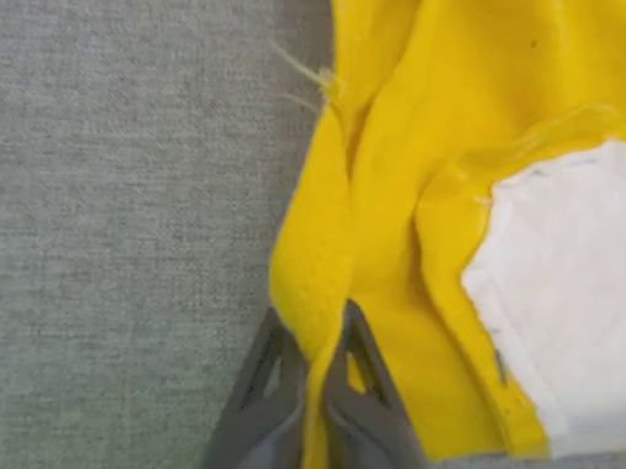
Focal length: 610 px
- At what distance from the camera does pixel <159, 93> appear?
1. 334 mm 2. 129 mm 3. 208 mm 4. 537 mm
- 2. 129 mm
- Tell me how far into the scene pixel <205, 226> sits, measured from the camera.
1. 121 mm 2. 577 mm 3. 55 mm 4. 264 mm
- 1. 121 mm
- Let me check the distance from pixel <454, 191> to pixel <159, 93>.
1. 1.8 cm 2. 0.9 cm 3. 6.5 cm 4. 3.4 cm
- 3. 6.5 cm
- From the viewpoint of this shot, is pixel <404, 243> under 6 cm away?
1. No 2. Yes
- 1. No
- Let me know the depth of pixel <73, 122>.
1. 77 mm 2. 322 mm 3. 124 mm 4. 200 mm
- 3. 124 mm
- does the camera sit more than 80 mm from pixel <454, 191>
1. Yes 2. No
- 1. Yes
